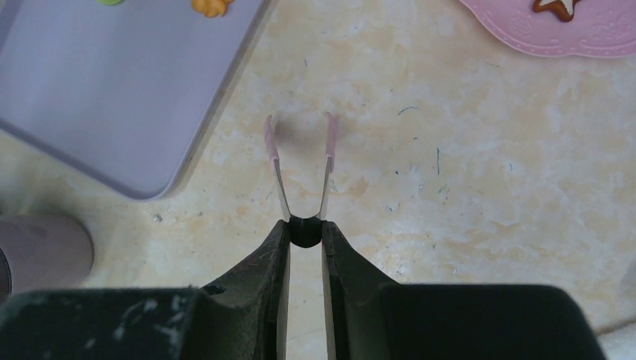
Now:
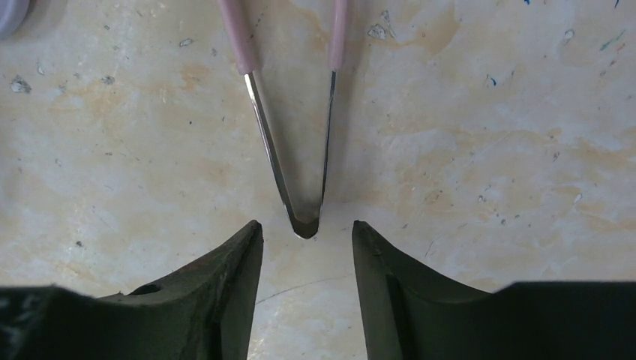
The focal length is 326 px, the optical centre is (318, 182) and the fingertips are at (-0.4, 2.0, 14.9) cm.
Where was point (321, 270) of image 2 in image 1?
[309, 324]
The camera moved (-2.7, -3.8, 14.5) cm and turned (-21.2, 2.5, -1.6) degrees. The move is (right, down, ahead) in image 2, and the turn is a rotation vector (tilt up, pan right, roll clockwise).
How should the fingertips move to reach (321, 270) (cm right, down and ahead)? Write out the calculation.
Match in image 1: (309, 324)
Lens distortion: small
Corrected for the turn = (309, 324) rotated by (21.2, -2.5, 1.6) degrees = (294, 195)
Parallax in y = 195 - 270 = -75 px
Pixels from centre = 195 - 182 = 13 px
Depth = (focal length × move down - pixels from centre × move ahead) / parallax = (326 × (-3.8) - 13 × 14.5) / (-75) = (-1238.8 - 188.5) / (-75) = -1427.3 / (-75) = 19.0 cm
Right of the camera = (x - centre x) × depth / focal length = (321 - 318) × 19.0 / 326 = 0.2 cm
Down from the camera = (y - centre y) × depth / focal length = (270 - 182) × 19.0 / 326 = 5.1 cm
From the fingertips = (right, down, depth) - fingertips = (0.2, 5.1, 19.0) - (-0.4, 2.0, 14.9) = (0.6, 3.1, 4.1) cm
If I closed now, would that point be between the fingertips? no
